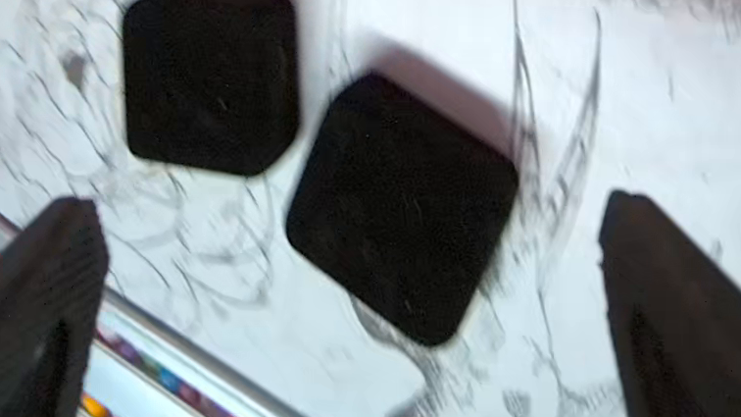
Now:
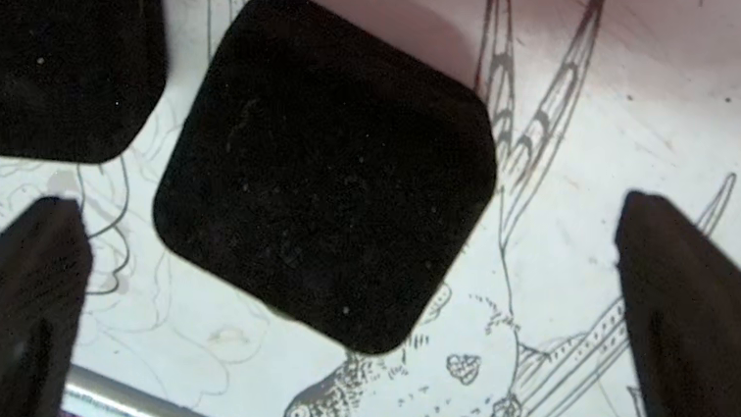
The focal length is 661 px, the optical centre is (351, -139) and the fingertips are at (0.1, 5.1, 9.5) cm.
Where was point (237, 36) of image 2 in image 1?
[339, 95]
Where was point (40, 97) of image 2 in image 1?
[220, 127]
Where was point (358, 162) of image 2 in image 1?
[413, 190]
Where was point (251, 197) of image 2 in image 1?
[344, 208]
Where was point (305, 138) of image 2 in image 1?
[379, 167]
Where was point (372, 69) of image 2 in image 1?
[426, 125]
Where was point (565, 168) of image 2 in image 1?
[584, 227]
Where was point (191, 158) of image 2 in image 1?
[308, 177]
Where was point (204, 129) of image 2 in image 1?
[316, 159]
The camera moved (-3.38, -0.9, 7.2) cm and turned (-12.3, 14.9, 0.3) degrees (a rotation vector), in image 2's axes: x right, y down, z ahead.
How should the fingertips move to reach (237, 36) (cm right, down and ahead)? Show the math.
In image 1: (339, 95)
Lens distortion: small, but non-square pixels can throw off triangulation
Depth ~ 12.8 cm
Right of the camera ~ -2.2 cm
Down from the camera ~ 3.2 cm
Offset = (right, down, depth) - fingertips = (-2.2, 3.2, 12.8) - (0.1, 5.1, 9.5) = (-2.3, -1.9, 3.3) cm
Would the fingertips close on that exact spot? no
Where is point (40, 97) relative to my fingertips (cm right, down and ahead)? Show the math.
In image 1: (220, 127)
Lens distortion: small, but non-square pixels can throw off triangulation
Depth ~ 13.3 cm
Right of the camera ~ -6.3 cm
Down from the camera ~ 4.4 cm
Offset = (right, down, depth) - fingertips = (-6.3, 4.4, 13.3) - (0.1, 5.1, 9.5) = (-6.4, -0.7, 3.8) cm
Would the fingertips close on that exact spot? no
